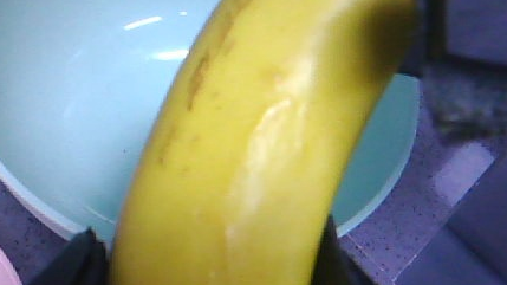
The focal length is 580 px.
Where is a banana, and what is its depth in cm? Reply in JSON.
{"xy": [287, 70], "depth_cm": 9.6}
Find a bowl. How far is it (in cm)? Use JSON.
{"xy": [79, 5], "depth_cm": 30.1}
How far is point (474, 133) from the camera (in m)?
0.086
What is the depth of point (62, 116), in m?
0.287
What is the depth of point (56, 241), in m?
0.280
